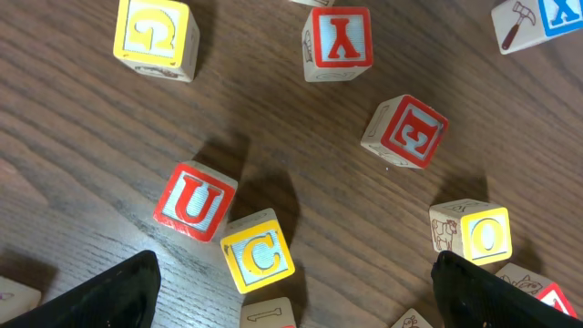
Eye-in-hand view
Tell me the distance from the viewpoint to the surface at 255,132. Use m. No need to be exact. Answer in a sentence.
I'd say 0.17 m.
distance camera the surface at 455,262
Use m. No need to be exact. Tell me briefly.
Depth: 0.08 m.
Taking depth into account, what's the distance between the surface at 525,230 and the surface at 255,132 in m? No need to be exact. Answer in a sentence.
They're about 0.19 m apart.
the surface at 525,230 vs the surface at 200,284, which is further away
Answer in a sentence.
I'd go with the surface at 525,230.
depth of the surface at 219,68
Use m. No need to be exact. Answer in a sentence.
It's 0.17 m away.
Less than 0.4 m between the lens and the surface at 352,109?
yes
